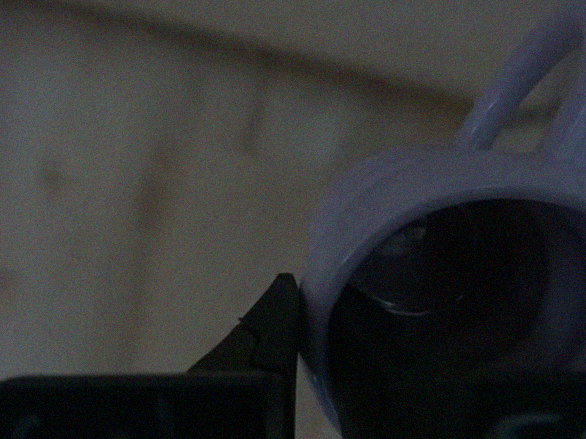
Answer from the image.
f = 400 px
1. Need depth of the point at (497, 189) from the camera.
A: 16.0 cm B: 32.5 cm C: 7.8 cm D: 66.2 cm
C
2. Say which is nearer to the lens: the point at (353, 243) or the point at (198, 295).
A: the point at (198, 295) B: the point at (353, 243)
B
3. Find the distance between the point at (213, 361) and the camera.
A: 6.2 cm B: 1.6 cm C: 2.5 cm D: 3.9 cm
A
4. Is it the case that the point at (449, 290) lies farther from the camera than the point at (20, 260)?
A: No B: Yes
A
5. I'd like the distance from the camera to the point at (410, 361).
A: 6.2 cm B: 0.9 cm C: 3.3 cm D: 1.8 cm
A
